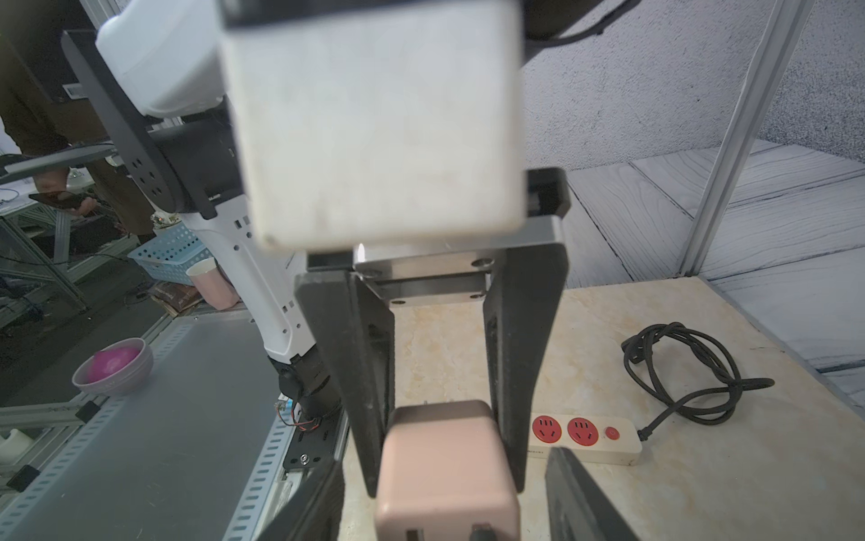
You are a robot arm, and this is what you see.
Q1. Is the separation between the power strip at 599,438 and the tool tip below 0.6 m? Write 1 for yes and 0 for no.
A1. 1

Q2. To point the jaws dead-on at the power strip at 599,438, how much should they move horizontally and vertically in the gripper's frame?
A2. right: 0.218 m, down: 0.246 m

